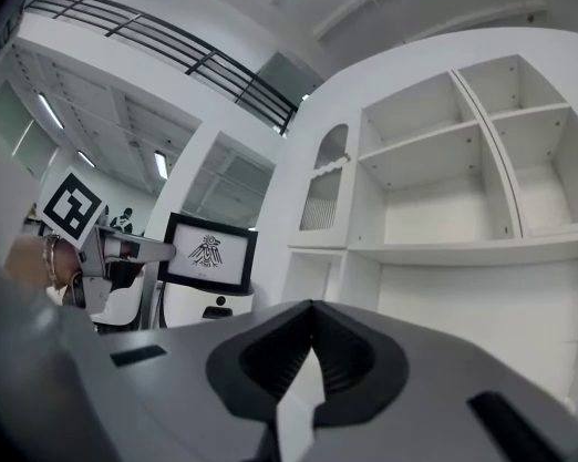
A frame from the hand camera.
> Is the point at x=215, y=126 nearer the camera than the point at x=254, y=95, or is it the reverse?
the point at x=215, y=126
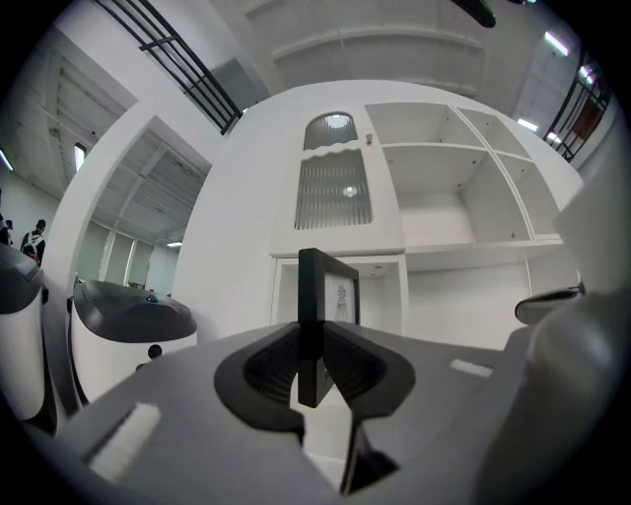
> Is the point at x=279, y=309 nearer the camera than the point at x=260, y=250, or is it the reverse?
the point at x=279, y=309
